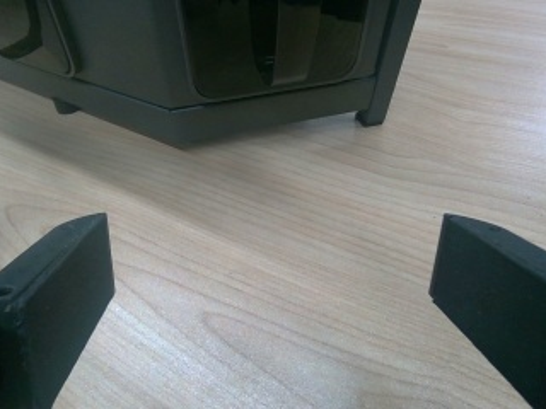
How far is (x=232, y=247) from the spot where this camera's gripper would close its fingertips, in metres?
0.017

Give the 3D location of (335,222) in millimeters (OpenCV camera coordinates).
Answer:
(21, 6, 132)

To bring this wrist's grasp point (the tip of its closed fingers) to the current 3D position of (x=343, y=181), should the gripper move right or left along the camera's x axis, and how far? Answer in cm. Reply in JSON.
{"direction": "right", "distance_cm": 2.9}

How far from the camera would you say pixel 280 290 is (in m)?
0.112

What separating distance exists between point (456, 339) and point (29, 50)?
0.185 m

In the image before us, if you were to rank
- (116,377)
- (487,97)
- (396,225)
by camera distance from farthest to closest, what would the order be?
(487,97) → (396,225) → (116,377)

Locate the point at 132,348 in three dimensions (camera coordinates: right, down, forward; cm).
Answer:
(-3.8, 3.9, 9.6)

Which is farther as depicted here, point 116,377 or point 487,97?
point 487,97

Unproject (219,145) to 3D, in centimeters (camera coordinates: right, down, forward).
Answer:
(-2.4, -2.6, 16.1)

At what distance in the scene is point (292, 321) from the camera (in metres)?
0.105

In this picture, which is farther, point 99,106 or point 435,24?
point 435,24

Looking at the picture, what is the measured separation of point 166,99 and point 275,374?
0.098m

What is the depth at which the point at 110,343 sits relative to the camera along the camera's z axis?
0.318ft

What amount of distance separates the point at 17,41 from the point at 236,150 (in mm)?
99

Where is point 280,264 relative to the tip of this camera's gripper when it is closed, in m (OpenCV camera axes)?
(0.004, 0.013, 0.006)

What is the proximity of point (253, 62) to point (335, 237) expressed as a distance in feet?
0.218

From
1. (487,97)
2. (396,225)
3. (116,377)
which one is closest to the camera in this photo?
(116,377)

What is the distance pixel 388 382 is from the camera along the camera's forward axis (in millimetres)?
94

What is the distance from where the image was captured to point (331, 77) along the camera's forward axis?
14.5cm

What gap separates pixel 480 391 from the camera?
9.4cm

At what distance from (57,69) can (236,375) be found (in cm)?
14.3

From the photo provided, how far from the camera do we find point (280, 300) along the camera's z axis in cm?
10.9

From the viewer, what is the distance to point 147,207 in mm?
134

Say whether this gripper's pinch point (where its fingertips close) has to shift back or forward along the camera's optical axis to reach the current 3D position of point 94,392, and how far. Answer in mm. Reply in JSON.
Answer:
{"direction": "back", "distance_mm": 25}

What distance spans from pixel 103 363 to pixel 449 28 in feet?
0.935

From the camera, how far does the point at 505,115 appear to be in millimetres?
185
